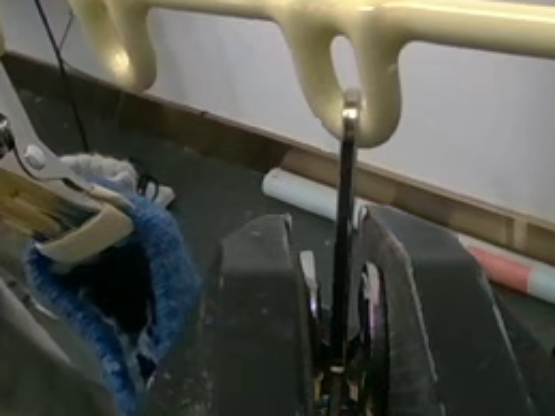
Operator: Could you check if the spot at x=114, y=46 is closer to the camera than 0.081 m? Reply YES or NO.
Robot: NO
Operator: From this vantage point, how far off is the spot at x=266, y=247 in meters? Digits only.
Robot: 0.087
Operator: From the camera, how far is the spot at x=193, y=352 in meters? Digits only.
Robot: 0.072
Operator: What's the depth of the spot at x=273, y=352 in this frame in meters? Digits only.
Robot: 0.070
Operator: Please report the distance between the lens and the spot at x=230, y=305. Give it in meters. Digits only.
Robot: 0.076
